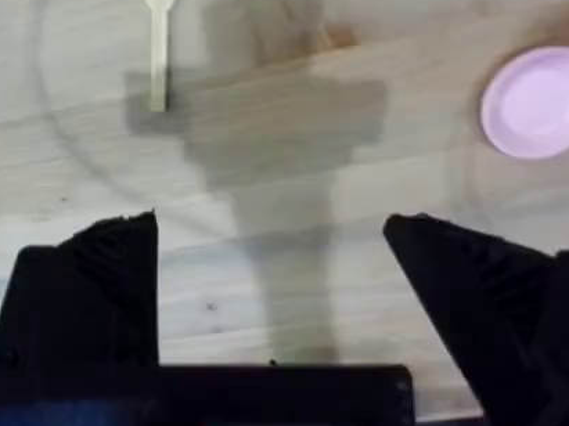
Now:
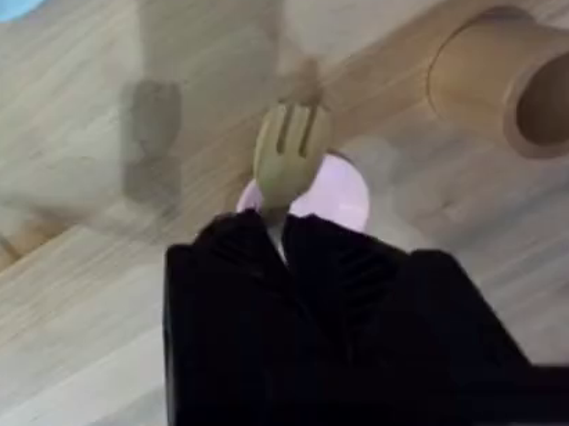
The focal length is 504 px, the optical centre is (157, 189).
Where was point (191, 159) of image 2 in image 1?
[479, 25]
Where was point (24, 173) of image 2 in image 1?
out of view
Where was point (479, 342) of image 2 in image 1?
on the gripper
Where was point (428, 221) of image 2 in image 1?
out of view
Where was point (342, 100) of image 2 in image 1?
out of view
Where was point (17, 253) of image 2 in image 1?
[308, 50]
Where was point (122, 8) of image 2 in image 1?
out of view
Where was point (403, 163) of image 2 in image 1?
out of view
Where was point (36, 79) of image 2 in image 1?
out of view
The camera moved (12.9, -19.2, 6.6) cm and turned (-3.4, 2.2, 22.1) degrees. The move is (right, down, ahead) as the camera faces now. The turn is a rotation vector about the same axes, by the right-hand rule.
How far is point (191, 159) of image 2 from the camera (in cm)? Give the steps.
Match in image 1: (479, 25)
Lens distortion: small
Without the rotation = (479, 25) rotated by (3.4, -2.2, -22.1) degrees = (371, -112)
Disparity in y = -112 - 159 = -271 px
Pixels from centre = -112 - 189 = -301 px
Depth = (focal length * move down - pixels from centre * move ahead) / disparity = (504 * (-19.2) - (-301) * 6.6) / (-271) = (-9676.8 - (-1986.6)) / (-271) = -7690.2 / (-271) = 28.4 cm
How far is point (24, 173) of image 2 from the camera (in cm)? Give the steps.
Match in image 1: out of view, so can't triangulate
Estimated depth ~ 27.7 cm
